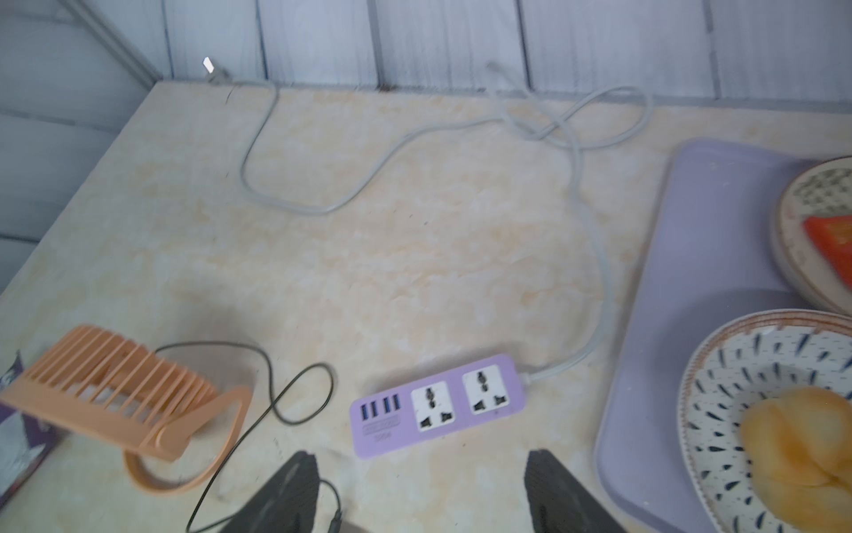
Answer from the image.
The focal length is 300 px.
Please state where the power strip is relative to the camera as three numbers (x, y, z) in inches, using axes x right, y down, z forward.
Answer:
1.1, 3.9, 10.3
